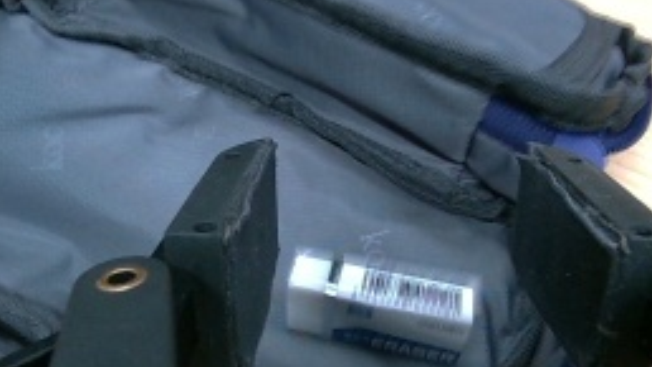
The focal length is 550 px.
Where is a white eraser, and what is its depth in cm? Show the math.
Pixel: (382, 302)
Endpoints: (289, 286), (472, 324)
Size in pixels = √((472 - 289)² + (324 - 286)²) = 187 px
Actual size ≈ 4.3 cm
Distance from the camera = focal length × actual size / size in pixels = 550 × 4.3 / 187 = 12.6 cm
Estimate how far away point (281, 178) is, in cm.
16.4
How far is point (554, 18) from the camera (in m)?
0.168
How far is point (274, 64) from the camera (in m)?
0.172
